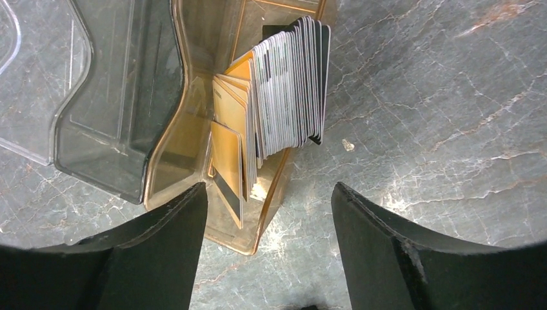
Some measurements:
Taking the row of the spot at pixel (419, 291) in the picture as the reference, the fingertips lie above it.
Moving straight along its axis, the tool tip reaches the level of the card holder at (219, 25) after 11.8 centimeters.
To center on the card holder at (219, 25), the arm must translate left.
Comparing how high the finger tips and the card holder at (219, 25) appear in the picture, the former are lower.
